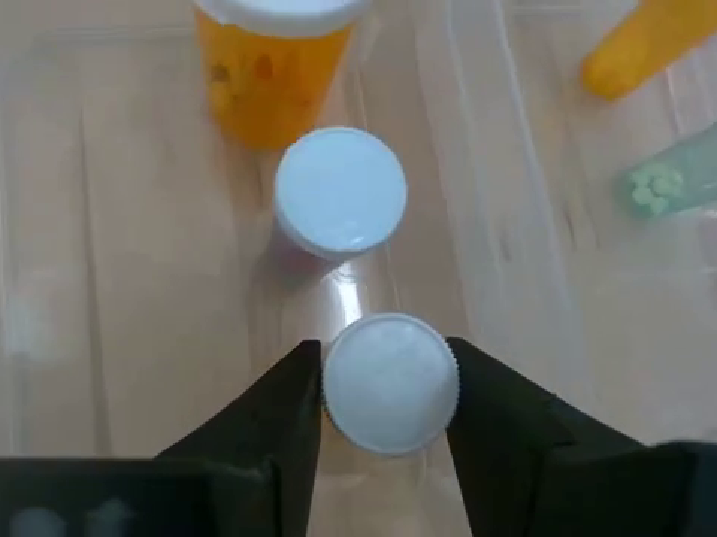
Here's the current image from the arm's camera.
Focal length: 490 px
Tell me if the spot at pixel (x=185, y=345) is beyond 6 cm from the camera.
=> yes
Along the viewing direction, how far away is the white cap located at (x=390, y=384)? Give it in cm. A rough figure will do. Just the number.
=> 9
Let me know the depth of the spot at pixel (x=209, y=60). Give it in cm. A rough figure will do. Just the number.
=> 13
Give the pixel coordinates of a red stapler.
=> not in frame
